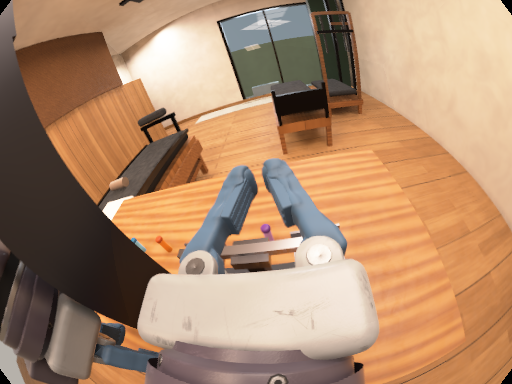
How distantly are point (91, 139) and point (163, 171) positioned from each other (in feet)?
6.041

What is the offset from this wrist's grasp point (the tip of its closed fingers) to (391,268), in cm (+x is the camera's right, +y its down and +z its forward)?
(33.2, 20.0, 22.9)

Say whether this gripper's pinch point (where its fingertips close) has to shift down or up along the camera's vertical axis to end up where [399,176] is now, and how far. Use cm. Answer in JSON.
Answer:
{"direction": "up", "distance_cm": 15.0}

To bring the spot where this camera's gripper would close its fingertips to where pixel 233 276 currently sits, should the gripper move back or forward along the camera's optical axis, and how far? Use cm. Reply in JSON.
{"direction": "back", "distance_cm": 7.2}

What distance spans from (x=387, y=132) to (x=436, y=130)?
2.662 ft

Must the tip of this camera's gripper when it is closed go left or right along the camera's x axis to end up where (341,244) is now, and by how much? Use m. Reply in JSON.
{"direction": "right", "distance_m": 0.030}

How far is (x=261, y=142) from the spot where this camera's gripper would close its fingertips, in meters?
2.776

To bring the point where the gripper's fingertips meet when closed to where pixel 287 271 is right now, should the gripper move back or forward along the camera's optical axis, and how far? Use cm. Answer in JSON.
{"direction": "back", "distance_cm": 7.5}

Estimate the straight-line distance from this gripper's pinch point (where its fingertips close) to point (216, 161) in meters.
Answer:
2.716

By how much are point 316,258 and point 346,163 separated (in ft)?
2.362

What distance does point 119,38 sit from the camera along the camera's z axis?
2.562 meters

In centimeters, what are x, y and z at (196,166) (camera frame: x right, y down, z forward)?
(-75.3, -32.3, 227.8)

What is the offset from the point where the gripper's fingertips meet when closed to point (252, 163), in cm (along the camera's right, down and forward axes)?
(-4.8, -35.9, 229.3)

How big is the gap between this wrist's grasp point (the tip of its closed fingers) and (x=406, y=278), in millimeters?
466

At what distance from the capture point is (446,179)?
50.47 inches

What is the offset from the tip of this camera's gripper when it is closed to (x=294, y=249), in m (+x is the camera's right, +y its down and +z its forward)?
(0.044, 0.081, 0.096)

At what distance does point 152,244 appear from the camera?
2.090 ft

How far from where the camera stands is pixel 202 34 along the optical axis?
142.89 inches

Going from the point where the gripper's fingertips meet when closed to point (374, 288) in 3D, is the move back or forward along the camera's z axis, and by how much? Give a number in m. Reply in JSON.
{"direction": "forward", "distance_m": 0.213}

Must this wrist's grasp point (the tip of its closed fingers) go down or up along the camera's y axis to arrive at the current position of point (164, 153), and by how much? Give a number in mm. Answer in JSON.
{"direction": "up", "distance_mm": 380}
